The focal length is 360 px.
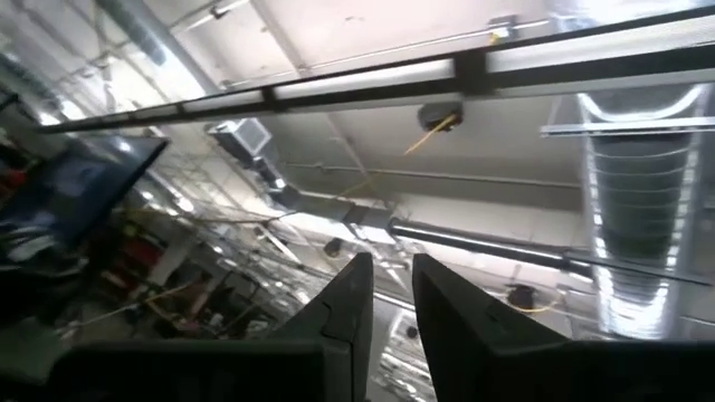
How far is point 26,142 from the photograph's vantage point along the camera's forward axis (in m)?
4.121

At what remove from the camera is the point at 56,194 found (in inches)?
32.85

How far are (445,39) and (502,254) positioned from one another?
189.0cm

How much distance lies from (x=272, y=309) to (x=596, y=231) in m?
4.277

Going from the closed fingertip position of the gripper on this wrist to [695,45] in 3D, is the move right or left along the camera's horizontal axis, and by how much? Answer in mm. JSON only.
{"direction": "right", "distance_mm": 821}

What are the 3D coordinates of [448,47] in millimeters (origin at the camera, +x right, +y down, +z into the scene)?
(540, -937, 2180)

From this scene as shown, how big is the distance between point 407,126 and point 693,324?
242.3 cm

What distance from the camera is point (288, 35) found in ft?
9.073

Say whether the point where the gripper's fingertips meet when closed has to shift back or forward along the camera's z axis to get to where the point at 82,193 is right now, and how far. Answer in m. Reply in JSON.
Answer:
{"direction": "forward", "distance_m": 0.689}

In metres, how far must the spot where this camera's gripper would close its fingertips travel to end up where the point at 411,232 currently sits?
3.709

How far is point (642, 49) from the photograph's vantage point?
0.956 metres

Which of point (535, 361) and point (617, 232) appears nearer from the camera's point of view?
point (535, 361)

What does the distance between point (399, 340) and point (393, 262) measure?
1318 millimetres

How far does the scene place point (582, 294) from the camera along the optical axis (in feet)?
10.213

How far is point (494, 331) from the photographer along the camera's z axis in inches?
2.42

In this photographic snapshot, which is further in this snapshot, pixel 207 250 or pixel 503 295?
pixel 207 250

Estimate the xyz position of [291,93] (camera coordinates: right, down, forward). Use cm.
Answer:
(-38.1, -61.6, 203.8)

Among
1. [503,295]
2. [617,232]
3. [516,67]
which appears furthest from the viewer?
[503,295]

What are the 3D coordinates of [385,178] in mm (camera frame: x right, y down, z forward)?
(265, -242, 3559)

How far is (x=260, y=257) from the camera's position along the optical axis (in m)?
5.656

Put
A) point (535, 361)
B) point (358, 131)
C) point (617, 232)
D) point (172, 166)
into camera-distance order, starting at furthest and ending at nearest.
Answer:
point (172, 166), point (358, 131), point (617, 232), point (535, 361)

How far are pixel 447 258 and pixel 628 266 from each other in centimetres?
182.5

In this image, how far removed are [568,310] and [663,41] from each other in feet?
9.712

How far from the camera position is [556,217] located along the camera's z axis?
9.032ft

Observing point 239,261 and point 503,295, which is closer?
point 503,295

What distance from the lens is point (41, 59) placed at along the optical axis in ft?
12.944

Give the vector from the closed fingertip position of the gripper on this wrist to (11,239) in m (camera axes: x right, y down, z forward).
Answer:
(-0.335, 0.016, 0.227)
